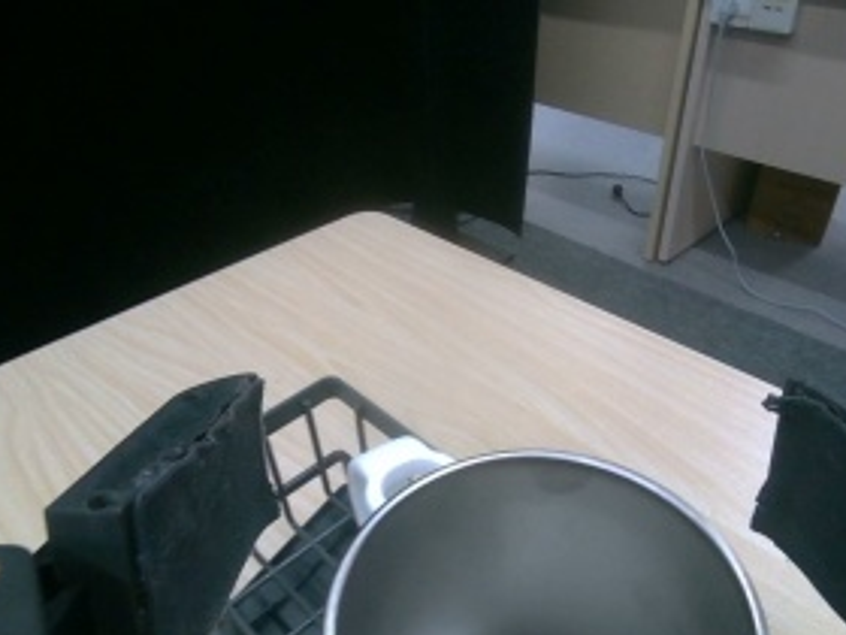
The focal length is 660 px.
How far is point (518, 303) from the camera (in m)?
0.487
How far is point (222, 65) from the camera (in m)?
0.944
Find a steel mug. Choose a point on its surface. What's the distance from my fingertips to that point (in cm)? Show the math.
Where the fingertips would meet: at (506, 413), depth: about 11.2 cm
Steel mug: at (548, 597), depth: about 18.1 cm
Forward = object depth - fingertip depth = 18.1 - 11.2 = 6.9 cm
Right of the fingertips: about 1.7 cm
Down from the fingertips: about 5.6 cm
Distance = sqrt(forward^2 + right^2 + down^2) = sqrt(6.9^2 + 1.7^2 + 5.6^2) = 9.0 cm
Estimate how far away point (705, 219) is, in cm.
182.1
